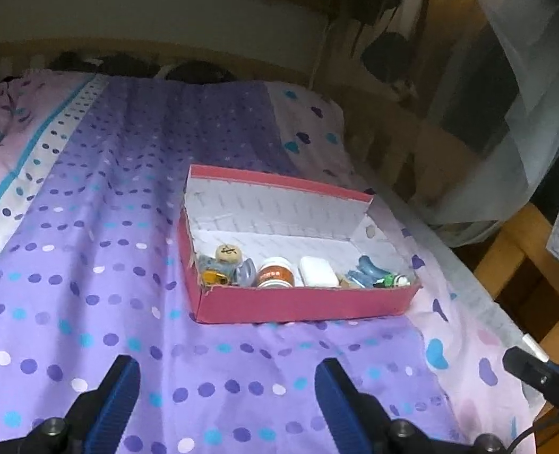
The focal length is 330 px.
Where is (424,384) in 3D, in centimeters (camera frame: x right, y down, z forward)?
(16.1, 15.8, 29.2)

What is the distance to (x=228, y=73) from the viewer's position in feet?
4.397

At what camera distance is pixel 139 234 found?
343 mm

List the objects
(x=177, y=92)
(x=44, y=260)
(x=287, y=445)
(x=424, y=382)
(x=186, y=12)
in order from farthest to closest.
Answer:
(x=186, y=12) → (x=177, y=92) → (x=424, y=382) → (x=44, y=260) → (x=287, y=445)

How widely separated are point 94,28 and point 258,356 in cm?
154.5

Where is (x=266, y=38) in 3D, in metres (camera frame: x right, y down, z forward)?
(-0.023, -0.897, 1.356)

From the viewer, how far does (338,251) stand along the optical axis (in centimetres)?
48.6

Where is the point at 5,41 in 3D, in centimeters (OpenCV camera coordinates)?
(-122.2, -99.0, 95.1)

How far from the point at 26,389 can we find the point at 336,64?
1.473m

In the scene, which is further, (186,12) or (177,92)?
(186,12)

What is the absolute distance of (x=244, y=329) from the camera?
0.968 feet

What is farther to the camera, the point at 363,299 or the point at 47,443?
the point at 363,299

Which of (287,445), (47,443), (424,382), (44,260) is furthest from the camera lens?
(424,382)

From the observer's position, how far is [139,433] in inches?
6.40

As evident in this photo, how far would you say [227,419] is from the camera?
200 mm

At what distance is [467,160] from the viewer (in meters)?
0.661

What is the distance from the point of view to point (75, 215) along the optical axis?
0.307 meters

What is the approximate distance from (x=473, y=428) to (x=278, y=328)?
0.251 metres

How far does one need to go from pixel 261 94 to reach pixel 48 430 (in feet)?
3.193

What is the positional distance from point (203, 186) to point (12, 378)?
0.978ft

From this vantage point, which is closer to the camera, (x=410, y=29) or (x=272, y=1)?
(x=410, y=29)

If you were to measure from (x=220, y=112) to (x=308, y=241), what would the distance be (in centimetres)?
51.5

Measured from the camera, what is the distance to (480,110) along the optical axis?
63.8cm
